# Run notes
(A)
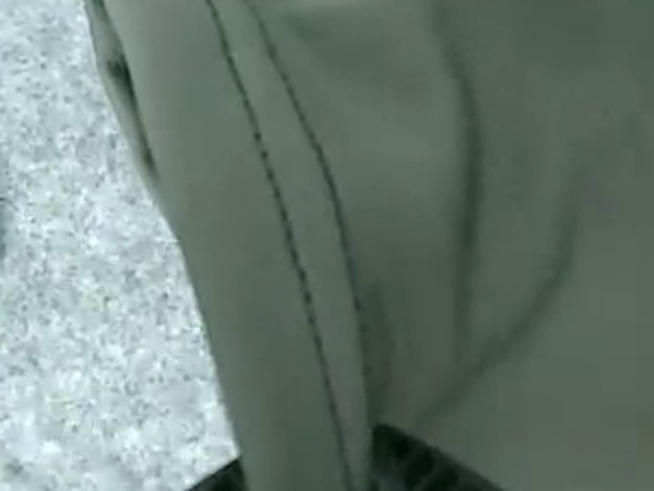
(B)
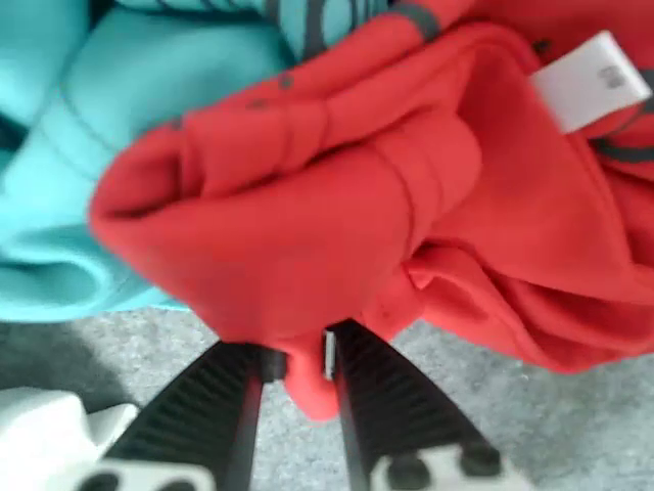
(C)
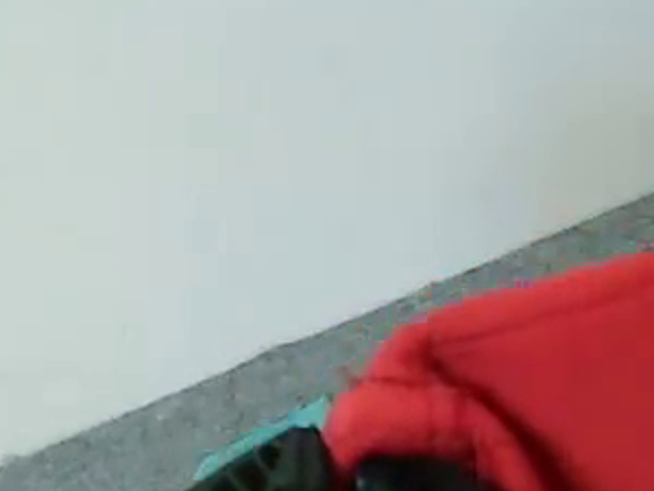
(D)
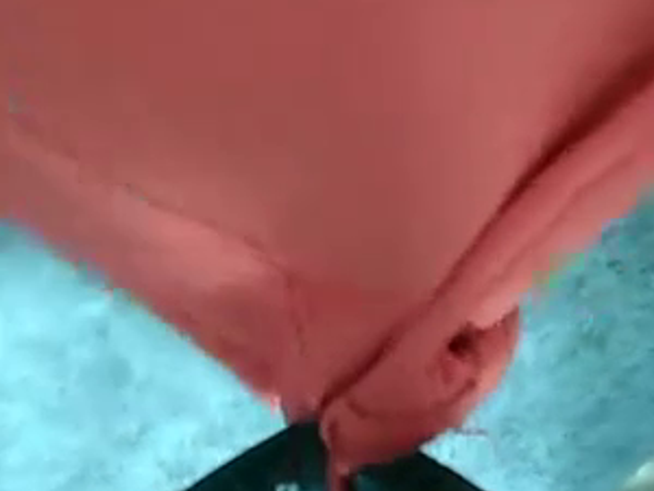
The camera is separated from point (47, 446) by 14.2 cm.
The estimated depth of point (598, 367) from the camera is 19.2 cm.
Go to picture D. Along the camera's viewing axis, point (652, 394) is 20.9 cm out.
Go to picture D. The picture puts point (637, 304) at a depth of 17.8 cm.
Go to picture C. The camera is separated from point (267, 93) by 48.6 cm.
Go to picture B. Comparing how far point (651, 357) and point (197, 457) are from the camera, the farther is point (651, 357).
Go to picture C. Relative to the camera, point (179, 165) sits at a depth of 50.6 cm.
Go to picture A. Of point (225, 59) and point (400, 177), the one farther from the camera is point (400, 177).
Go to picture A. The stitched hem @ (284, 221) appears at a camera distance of 11.1 cm.
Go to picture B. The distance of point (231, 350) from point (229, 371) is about 0.8 cm.
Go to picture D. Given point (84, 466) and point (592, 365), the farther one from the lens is point (592, 365).
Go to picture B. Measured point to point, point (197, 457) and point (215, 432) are 0.7 cm apart.
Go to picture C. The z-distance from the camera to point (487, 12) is 47.5 cm.
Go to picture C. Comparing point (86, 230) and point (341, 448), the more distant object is point (86, 230).
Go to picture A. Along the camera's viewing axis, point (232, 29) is 11.6 cm out.
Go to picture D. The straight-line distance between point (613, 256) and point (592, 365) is 3.5 cm.
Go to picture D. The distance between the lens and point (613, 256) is 16.3 cm.
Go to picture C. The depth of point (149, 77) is 47.0 cm.
